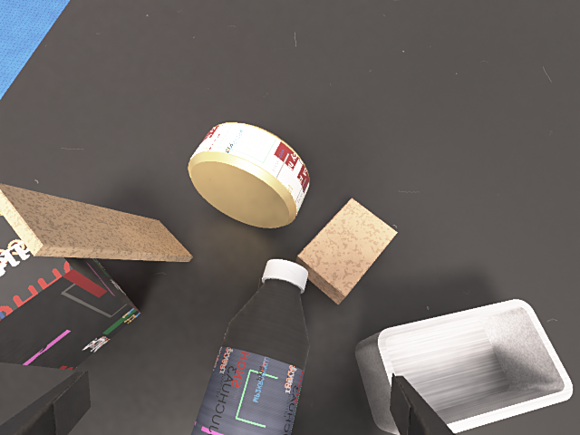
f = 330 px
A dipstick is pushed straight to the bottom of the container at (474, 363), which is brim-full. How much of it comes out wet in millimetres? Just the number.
47

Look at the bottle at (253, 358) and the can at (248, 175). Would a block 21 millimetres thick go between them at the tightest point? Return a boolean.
true

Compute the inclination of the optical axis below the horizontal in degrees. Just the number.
62

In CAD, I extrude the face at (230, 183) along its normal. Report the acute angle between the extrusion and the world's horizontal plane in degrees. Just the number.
0

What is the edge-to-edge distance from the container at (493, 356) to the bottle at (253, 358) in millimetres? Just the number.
36

